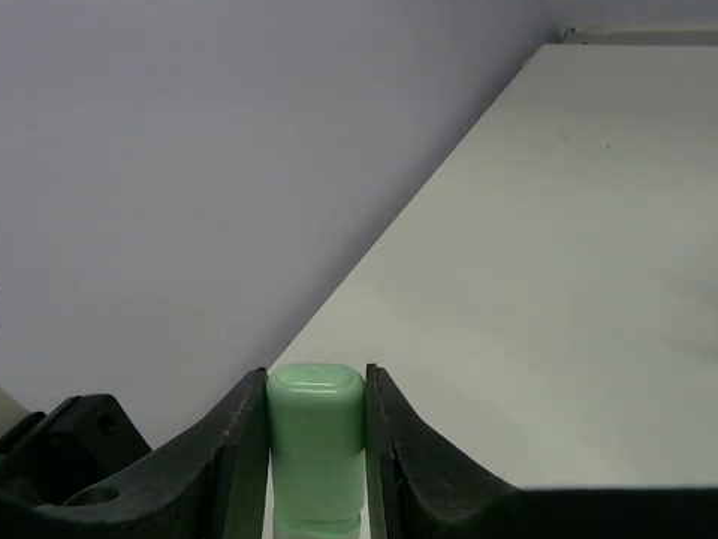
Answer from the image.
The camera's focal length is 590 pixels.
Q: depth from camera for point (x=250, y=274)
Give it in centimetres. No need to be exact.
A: 64 cm
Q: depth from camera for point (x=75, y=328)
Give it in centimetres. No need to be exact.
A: 55 cm
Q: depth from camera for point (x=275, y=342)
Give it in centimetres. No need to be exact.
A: 68 cm
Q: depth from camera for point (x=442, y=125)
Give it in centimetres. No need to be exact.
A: 72 cm
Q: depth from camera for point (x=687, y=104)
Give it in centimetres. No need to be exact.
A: 56 cm
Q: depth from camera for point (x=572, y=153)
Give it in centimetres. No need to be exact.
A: 60 cm
